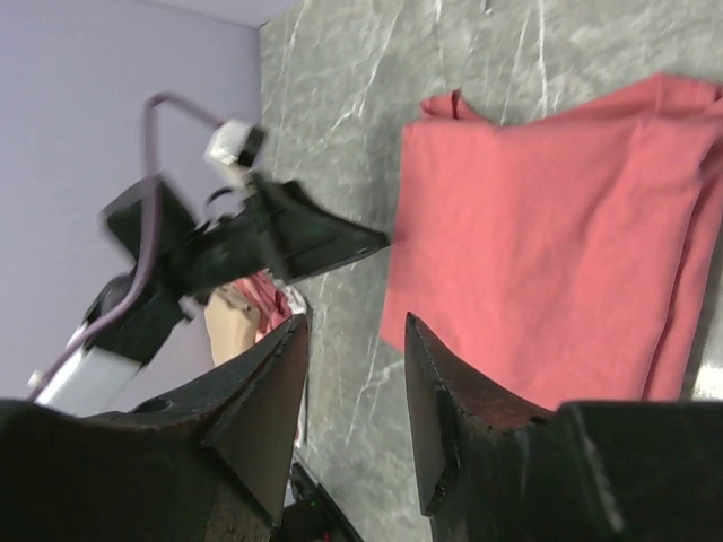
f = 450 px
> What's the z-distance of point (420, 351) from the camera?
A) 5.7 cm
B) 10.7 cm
B)
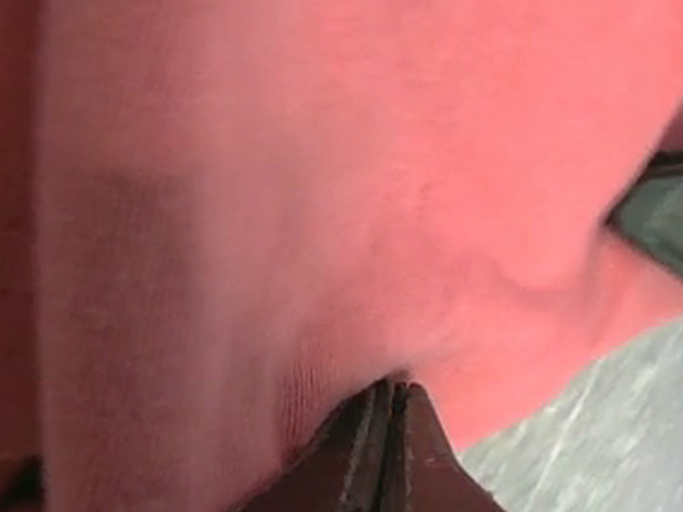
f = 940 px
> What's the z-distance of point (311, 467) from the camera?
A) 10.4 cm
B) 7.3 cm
A)
